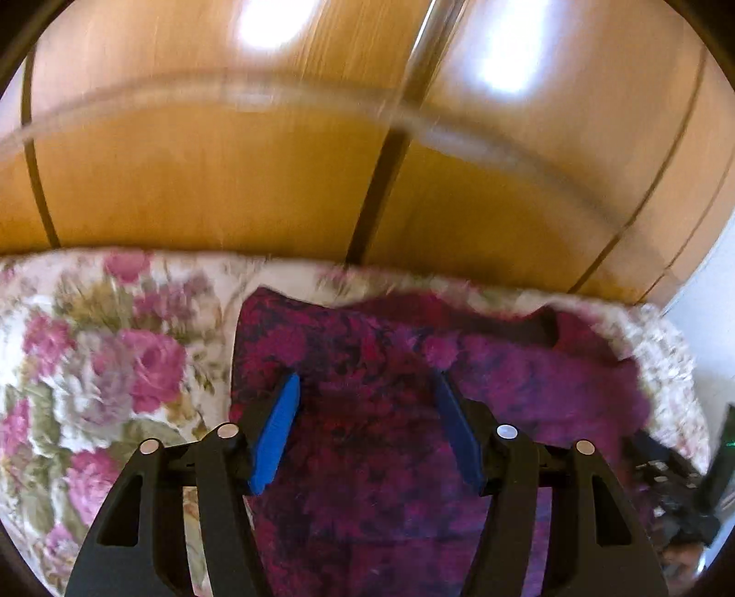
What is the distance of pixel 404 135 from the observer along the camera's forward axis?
0.652 ft

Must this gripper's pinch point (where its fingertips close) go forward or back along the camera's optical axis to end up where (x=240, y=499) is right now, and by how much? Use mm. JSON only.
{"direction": "back", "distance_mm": 80}

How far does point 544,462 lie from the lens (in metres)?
0.064

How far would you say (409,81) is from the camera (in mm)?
164

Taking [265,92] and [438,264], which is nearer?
[265,92]

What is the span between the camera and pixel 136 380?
0.124 m

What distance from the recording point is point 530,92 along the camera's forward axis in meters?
0.165

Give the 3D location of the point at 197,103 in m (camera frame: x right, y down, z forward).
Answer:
(-0.131, -0.155, 0.145)

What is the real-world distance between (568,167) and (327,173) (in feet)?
0.835

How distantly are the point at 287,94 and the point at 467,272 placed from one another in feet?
0.890

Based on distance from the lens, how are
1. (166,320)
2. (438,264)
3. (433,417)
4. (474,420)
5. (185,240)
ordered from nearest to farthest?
1. (474,420)
2. (433,417)
3. (166,320)
4. (185,240)
5. (438,264)

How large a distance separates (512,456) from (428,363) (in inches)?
2.76

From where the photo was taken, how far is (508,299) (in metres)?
0.312

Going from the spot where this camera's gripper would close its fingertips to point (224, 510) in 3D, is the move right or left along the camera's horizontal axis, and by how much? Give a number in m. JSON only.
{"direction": "left", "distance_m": 0.031}

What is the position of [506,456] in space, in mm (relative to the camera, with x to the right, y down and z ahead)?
(38, 41, 65)

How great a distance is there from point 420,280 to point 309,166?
0.150 meters

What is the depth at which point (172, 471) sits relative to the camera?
57mm

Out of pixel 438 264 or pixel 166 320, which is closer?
pixel 166 320

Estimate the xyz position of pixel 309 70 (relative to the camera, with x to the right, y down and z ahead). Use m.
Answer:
(-0.043, -0.170, 0.148)

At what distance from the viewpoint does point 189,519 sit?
0.091 m

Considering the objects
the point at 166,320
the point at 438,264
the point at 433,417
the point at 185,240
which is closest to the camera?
the point at 433,417

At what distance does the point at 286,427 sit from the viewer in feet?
0.304

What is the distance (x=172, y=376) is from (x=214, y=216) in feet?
0.509

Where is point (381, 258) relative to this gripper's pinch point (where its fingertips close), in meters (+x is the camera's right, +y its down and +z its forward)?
(0.013, -0.086, 0.165)

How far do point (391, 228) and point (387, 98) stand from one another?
126mm

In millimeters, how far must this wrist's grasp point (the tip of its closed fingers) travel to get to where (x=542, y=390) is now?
101
